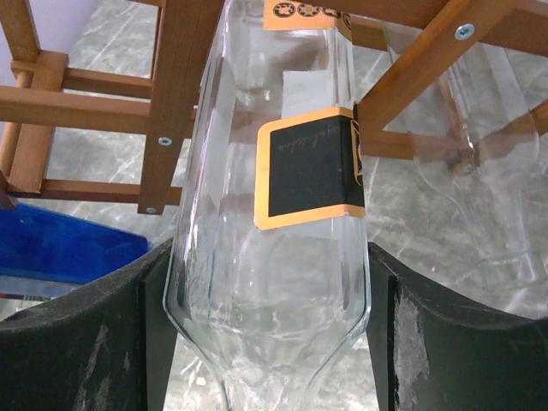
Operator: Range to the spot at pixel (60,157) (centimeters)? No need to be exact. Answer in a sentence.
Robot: In this image, the depth of the spot at pixel (60,157) is roughly 54 centimeters.
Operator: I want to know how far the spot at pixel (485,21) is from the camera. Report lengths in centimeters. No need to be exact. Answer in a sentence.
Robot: The distance from the camera to the spot at pixel (485,21) is 14 centimeters.
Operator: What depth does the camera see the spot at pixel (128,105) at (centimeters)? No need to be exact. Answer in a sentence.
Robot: In this image, the depth of the spot at pixel (128,105) is roughly 20 centimeters.
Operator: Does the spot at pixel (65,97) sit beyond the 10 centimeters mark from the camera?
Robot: yes
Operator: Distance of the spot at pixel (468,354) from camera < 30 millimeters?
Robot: no
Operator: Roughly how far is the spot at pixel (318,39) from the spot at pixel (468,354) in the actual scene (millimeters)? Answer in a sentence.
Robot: The spot at pixel (318,39) and the spot at pixel (468,354) are 131 millimeters apart.
